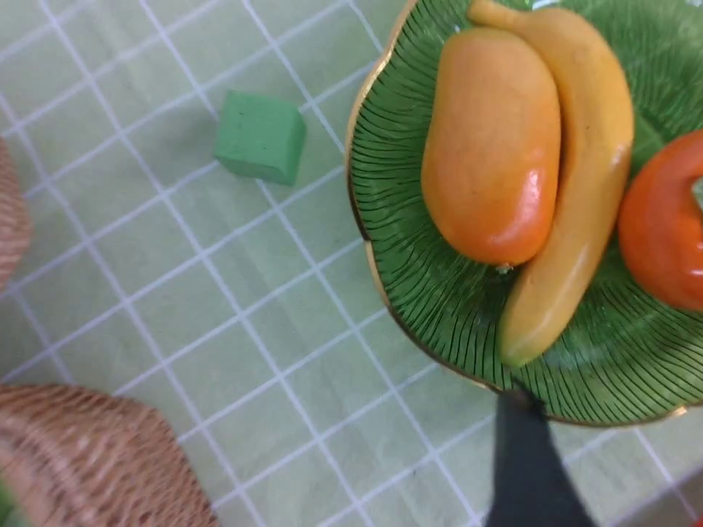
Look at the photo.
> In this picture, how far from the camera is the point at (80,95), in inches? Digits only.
15.6
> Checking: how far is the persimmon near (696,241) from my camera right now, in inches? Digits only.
10.4
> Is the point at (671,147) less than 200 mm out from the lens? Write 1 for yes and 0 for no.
0
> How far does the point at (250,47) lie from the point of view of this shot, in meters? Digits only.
0.392
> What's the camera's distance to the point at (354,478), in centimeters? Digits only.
34.9
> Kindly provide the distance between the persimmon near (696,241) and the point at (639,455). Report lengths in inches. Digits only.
5.2
